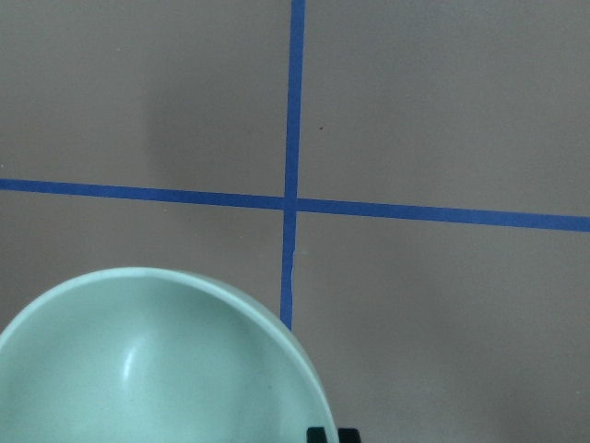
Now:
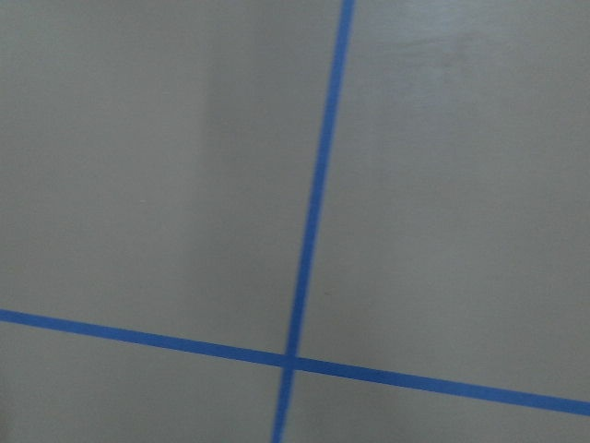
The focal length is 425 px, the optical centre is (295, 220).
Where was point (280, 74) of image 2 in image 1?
out of view
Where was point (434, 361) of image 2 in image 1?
[437, 189]
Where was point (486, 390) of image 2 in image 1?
[493, 216]
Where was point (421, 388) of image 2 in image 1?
[423, 219]
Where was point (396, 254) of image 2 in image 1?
[392, 75]
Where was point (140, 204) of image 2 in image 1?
[119, 53]
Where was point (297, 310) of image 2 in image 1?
[289, 149]
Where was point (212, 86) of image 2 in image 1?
out of view
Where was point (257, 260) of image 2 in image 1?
[244, 100]
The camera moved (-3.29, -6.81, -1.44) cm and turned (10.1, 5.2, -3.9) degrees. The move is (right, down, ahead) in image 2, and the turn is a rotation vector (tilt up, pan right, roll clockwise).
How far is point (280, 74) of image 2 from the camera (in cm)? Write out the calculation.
Same point in image 1: out of view, so can't triangulate
Estimated depth ≈ 33.9 cm
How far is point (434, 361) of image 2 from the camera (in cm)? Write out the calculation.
Same point in image 1: (437, 189)
Lens distortion: small
Corrected for the turn = (437, 189) rotated by (-10.1, -5.2, 3.9) degrees = (395, 272)
Shift in y = 272 − 361 = -89 px
Pixels from centre = 272 − 220 = 52 px
Depth = (focal length × move down − pixels from centre × move ahead) ÷ shift = (425 × (-6.81) − 52 × (-1.44)) ÷ (-89) = (-2894.25 − (-74.88)) ÷ (-89) = -2819.37 ÷ (-89) = 31.7 cm
